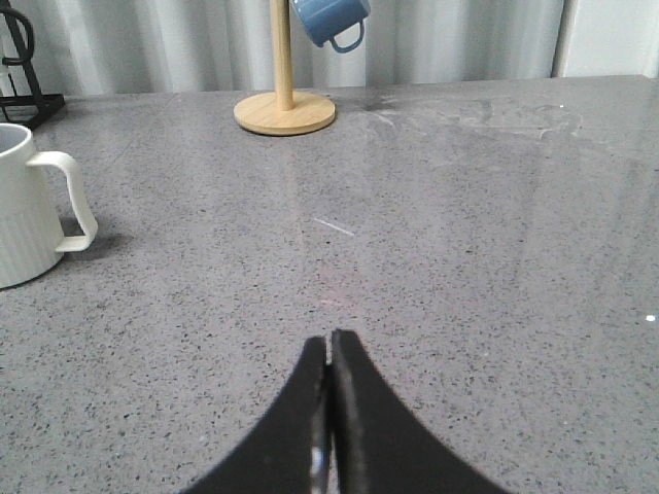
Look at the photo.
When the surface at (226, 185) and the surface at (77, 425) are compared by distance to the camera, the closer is the surface at (77, 425).
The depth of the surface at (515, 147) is 54.4 cm.
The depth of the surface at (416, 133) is 58.8 cm.
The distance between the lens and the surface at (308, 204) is 45.4 cm.
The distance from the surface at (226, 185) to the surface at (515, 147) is 30.7 cm.
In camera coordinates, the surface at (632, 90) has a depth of 68.7 cm.
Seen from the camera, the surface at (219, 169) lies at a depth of 52.1 cm.
